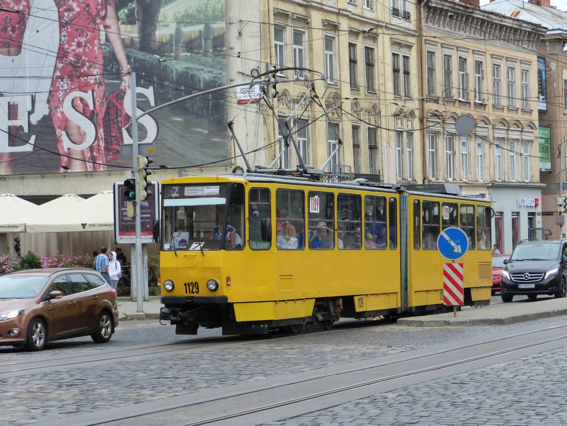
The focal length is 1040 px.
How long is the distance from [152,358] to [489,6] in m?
62.2

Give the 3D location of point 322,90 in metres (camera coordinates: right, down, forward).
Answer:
(1.63, -5.08, 42.97)

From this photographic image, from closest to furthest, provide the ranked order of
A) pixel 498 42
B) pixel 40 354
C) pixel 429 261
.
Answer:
pixel 40 354
pixel 429 261
pixel 498 42

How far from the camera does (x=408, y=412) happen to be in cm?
967

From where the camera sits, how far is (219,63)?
39094 millimetres

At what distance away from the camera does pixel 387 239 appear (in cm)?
2258

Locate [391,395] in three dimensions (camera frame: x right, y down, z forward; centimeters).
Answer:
(114, 191, 1088)

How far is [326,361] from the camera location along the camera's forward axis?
14.5 metres

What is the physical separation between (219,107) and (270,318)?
2177cm

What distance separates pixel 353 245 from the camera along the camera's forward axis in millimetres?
21141

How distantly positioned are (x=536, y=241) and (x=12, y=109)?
2073 cm

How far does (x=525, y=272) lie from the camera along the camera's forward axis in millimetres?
31953

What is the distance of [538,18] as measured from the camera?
68500mm

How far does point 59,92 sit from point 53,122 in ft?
3.87

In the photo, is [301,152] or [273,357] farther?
[301,152]

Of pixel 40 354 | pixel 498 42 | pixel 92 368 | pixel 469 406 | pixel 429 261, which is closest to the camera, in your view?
pixel 469 406

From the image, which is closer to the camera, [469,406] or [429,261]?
[469,406]

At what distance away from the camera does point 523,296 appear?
36750mm

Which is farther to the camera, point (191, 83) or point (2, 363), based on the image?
point (191, 83)

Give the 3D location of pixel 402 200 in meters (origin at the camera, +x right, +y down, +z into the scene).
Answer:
(2.66, -0.28, 23.20)

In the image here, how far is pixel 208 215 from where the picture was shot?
18172 millimetres

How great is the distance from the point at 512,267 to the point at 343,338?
15196 millimetres

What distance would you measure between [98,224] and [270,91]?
26.1 ft
